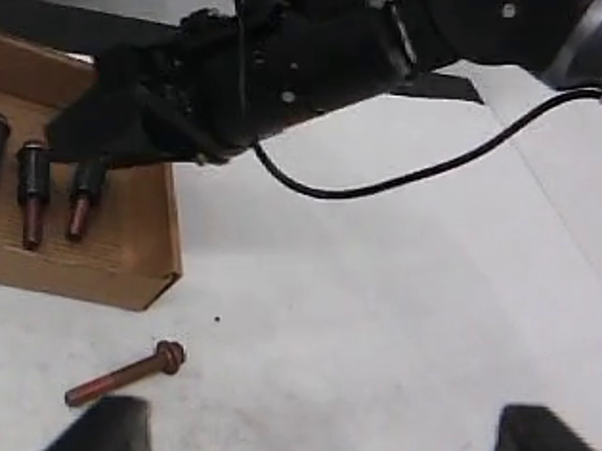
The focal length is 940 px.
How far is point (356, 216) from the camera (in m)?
0.74
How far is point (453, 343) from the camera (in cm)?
71.2
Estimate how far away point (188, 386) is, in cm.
54.4
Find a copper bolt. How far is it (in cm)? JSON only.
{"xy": [167, 360], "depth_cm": 53.0}
